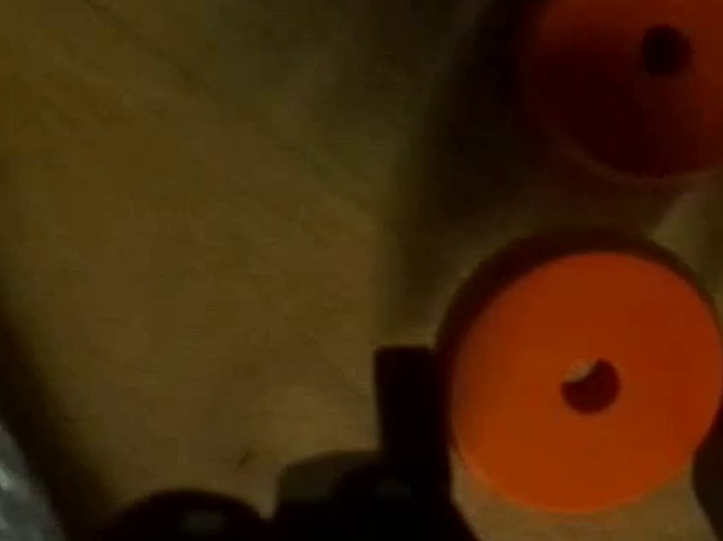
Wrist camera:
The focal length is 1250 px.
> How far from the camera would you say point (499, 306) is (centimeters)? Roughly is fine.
Around 15 cm.
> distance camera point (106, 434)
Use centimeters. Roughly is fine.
Around 18 cm.
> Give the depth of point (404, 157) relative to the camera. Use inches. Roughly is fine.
Around 7 in.
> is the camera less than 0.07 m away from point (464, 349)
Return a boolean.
False
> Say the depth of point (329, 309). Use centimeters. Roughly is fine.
Around 18 cm.
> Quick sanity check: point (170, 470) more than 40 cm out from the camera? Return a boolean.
False
